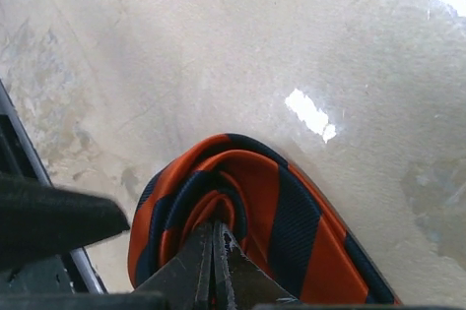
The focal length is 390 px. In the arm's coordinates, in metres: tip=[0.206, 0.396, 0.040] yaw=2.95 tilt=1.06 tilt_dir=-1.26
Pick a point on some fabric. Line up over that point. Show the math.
Fabric: pixel (230, 178)
Spot straight below the gripper: (213, 230)
Offset right in the image ≈ 0.006 m
Offset up in the image ≈ 0.021 m
Image right, in the arm's axes = (cos(yaw), sin(yaw)) = (cos(2.95), sin(2.95)) = (-0.982, 0.190)
Image up, in the arm's axes = (-sin(yaw), cos(yaw)) = (-0.190, -0.982)
Move = offset right × image right + offset up × image up = 0.006 × (-0.982, 0.190) + 0.021 × (-0.190, -0.982) = (-0.010, -0.019) m
Target = tip + move = (0.206, 0.396) + (-0.010, -0.019) = (0.196, 0.377) m
Distance to move = √((-0.010)² + (-0.019)²) = 0.021 m
Lined up before moving (within 0.02 m)? 0.021 ≥ 0.02, so no
